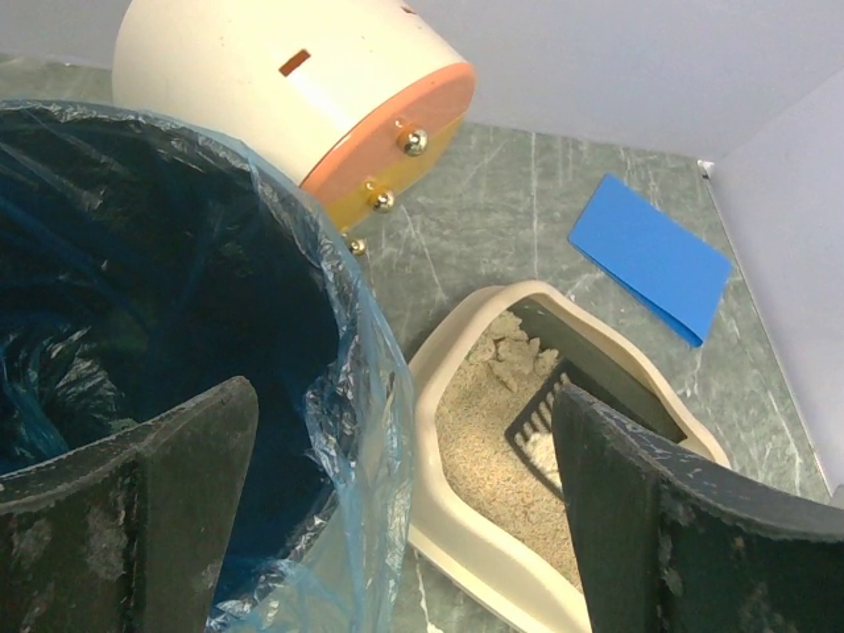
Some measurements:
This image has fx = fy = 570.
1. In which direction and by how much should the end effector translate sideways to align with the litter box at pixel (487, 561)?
Right 2.1 inches.
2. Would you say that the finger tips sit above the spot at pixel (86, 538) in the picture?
Yes.
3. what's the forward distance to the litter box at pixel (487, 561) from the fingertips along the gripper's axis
Approximately 2.2 inches.
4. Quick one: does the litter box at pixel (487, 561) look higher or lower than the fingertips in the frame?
Lower.
